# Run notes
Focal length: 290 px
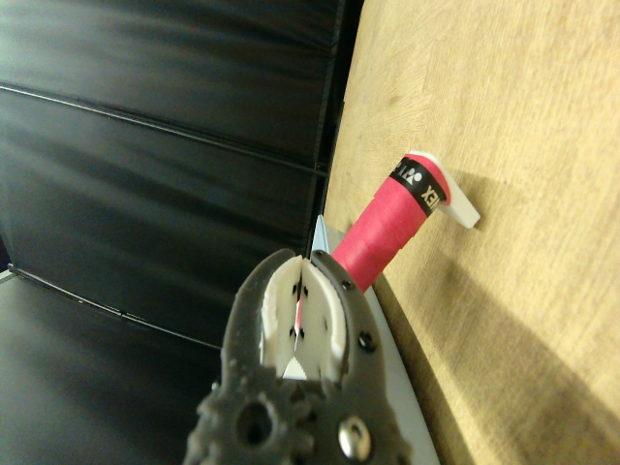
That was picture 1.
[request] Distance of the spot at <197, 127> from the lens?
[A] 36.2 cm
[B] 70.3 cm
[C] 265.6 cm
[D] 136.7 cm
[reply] [B]
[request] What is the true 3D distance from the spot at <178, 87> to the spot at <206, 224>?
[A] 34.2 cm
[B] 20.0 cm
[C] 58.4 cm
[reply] [A]
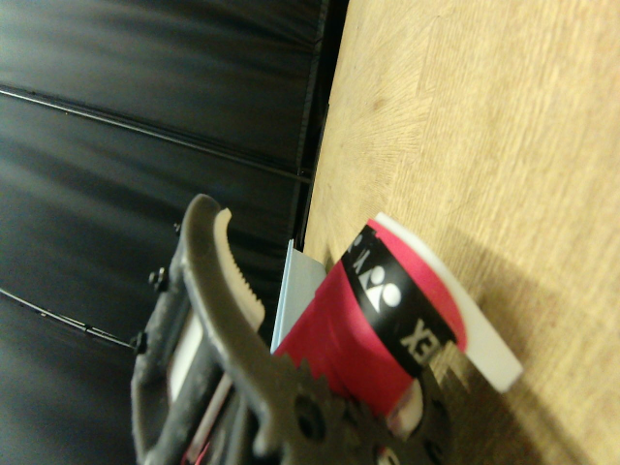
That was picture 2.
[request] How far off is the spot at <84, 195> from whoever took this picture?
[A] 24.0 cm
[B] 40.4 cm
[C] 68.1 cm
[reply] [C]
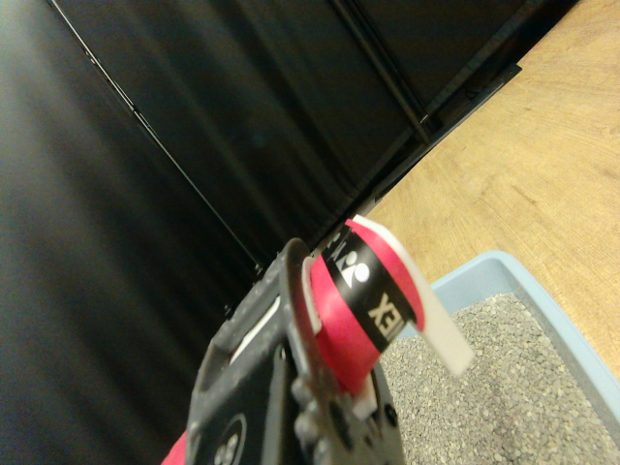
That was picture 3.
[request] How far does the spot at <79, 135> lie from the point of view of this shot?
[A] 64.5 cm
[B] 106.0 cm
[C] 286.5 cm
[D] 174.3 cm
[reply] [A]
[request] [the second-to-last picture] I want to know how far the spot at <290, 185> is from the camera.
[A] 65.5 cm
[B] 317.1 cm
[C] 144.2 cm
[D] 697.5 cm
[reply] [A]
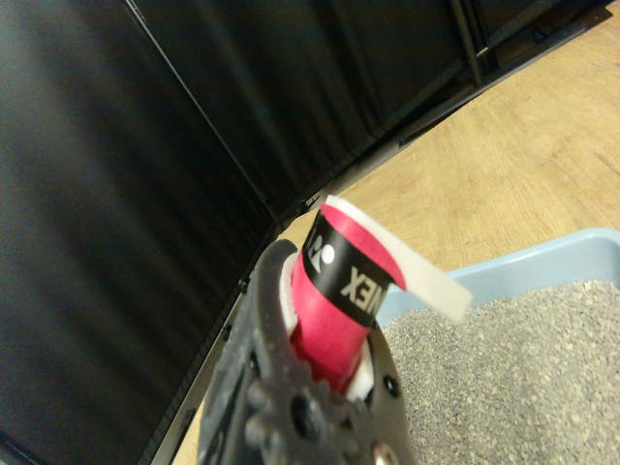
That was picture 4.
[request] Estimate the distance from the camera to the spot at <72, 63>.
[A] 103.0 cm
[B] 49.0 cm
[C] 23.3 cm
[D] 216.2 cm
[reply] [B]
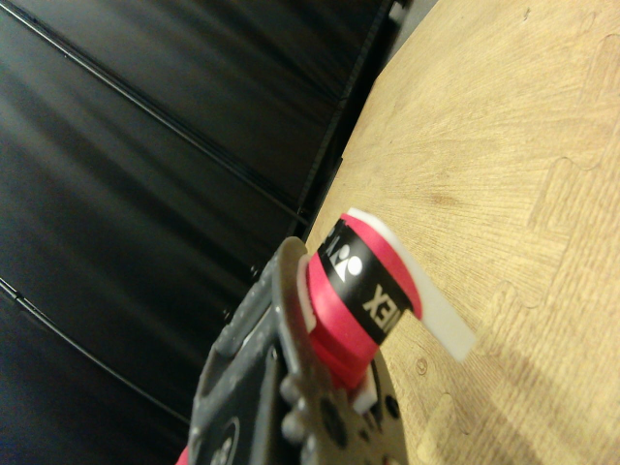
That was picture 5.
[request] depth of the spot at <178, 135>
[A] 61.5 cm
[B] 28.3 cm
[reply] [A]
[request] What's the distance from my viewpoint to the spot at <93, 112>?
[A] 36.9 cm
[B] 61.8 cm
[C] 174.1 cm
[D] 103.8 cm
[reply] [B]
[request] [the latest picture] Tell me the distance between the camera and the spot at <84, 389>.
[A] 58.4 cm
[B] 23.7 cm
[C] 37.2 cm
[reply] [A]
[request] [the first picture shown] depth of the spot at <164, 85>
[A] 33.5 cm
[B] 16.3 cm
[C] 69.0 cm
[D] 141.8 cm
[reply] [C]
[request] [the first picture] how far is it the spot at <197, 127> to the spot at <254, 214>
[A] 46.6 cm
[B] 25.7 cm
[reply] [B]
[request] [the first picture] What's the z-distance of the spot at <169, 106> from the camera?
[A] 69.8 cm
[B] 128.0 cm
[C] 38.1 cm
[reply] [A]
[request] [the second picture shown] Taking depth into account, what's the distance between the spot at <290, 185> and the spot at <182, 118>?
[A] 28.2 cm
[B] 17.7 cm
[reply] [A]
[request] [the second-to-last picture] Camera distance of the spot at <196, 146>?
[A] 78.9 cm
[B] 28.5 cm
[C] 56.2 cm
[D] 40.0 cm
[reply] [C]
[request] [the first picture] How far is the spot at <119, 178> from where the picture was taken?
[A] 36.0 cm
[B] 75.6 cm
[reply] [B]
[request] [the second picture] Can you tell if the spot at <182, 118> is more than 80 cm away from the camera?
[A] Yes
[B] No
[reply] [B]
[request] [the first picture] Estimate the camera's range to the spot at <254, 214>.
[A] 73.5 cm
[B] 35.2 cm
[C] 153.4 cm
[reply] [A]
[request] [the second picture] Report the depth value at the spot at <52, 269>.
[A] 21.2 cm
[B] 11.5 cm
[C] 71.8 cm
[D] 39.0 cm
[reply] [C]
